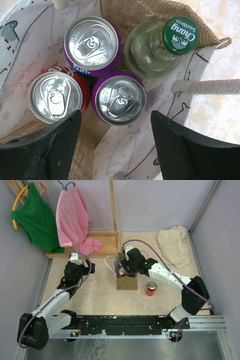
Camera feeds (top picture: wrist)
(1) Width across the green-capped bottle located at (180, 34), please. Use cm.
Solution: Somewhere near 5.2cm.
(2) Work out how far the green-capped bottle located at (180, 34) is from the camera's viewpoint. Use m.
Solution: I'd estimate 0.098m.
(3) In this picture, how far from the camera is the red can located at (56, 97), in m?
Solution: It's roughly 0.147m from the lens.
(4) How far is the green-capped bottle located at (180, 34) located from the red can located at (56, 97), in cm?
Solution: My estimate is 12.4cm.
